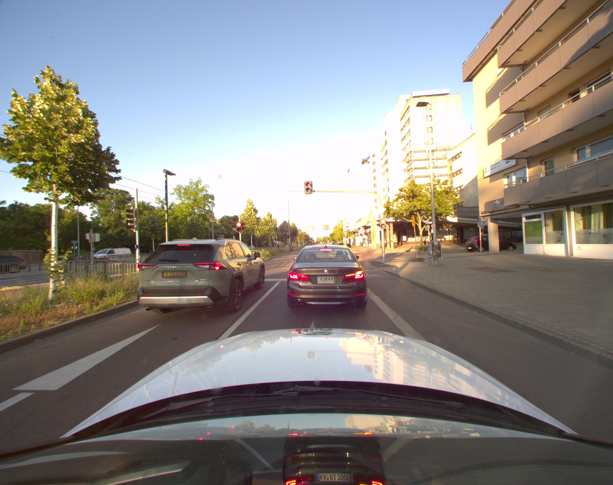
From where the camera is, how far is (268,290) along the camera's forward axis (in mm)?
7485

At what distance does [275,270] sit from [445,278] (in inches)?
324

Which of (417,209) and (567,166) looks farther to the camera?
(417,209)

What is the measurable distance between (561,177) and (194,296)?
50.6 feet

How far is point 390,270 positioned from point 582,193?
9.53 m

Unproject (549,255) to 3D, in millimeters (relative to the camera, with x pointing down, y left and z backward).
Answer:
(788, -12988, -12458)

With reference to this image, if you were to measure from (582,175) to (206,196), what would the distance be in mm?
73528

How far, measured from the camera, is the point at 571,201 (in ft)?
38.6

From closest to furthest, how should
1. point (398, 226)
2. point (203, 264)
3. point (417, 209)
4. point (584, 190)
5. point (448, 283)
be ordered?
point (203, 264) < point (448, 283) < point (584, 190) < point (417, 209) < point (398, 226)

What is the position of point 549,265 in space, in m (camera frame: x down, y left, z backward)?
(0.97, -9.77, -9.38)

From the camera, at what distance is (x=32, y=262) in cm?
1809

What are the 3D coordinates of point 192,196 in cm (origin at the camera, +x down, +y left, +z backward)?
(-1302, 3551, -6860)

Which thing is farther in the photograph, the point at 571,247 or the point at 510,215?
the point at 510,215

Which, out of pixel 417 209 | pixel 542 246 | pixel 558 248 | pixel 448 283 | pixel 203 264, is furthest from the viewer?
pixel 417 209

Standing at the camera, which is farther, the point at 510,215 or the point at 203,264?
the point at 510,215

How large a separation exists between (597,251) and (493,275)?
7.61m

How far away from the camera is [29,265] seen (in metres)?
17.8

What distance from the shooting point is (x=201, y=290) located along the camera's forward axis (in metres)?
4.35

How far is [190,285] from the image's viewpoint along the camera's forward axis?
4.35m

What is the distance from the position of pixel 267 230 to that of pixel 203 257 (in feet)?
99.0

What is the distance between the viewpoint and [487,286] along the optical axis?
255 inches

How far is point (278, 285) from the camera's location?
321 inches

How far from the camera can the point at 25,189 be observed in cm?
610
